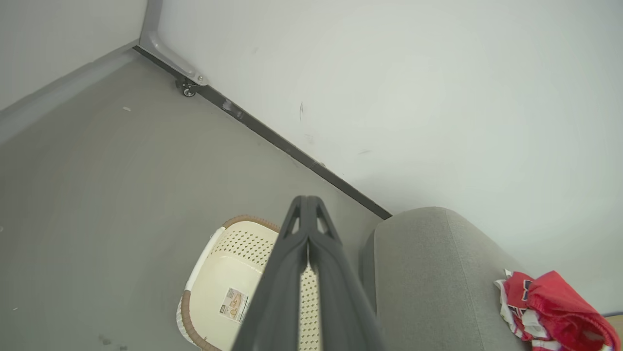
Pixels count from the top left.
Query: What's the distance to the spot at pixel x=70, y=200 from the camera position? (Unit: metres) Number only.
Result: 0.457
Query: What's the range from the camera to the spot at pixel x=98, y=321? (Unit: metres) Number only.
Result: 0.390
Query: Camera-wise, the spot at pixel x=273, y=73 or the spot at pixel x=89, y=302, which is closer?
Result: spot at pixel x=89, y=302
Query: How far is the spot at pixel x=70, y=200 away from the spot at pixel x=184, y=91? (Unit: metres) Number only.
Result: 0.463
